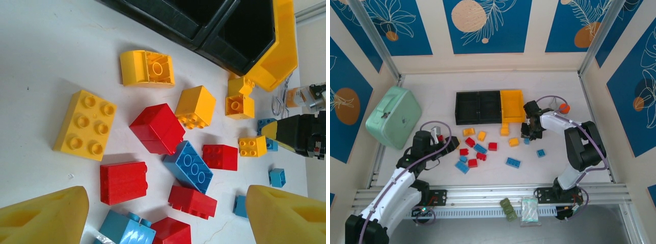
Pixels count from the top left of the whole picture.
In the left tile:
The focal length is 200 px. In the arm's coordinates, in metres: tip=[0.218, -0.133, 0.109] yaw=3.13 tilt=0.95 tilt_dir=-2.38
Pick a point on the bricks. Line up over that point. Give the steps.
Bricks: pixel (123, 181)
Spot straight below the gripper: (82, 178)
Offset right in the image: about 0.029 m
Offset up in the image: about -0.004 m
Image right, in the arm's axes = (cos(yaw), sin(yaw)) = (cos(3.13), sin(3.13)) = (-1.000, 0.012)
Image up, in the arm's axes = (-sin(yaw), cos(yaw)) = (-0.012, -1.000)
Move = offset right * image right + offset up * image up = 0.029 * (-1.000, 0.012) + (-0.004) * (-0.012, -1.000) = (-0.029, 0.004) m
New position = tip + move = (0.218, -0.133) + (-0.029, 0.004) = (0.189, -0.129) m
Length of the move = sqrt((-0.029)^2 + 0.004^2) = 0.029 m
Lined up to begin with (within 0.02 m)? 0.029 >= 0.02, so no
